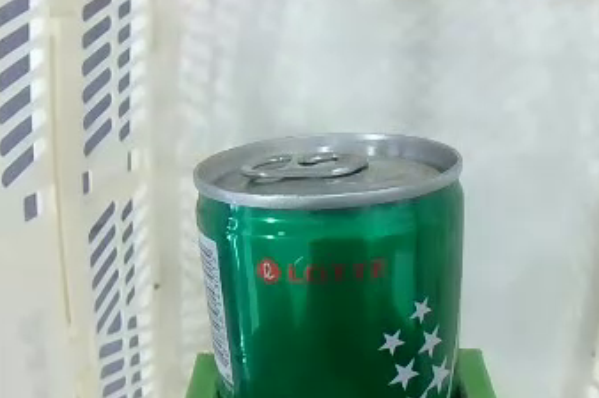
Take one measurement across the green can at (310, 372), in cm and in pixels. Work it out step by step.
Actual span ≈ 4.6 cm
Edge pixels: (220, 377), (454, 366)
Apparent span = √((454 − 220)² + (377 − 366)²) = 234 px
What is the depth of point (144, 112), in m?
0.303
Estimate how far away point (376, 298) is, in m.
0.108
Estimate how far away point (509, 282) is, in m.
0.298
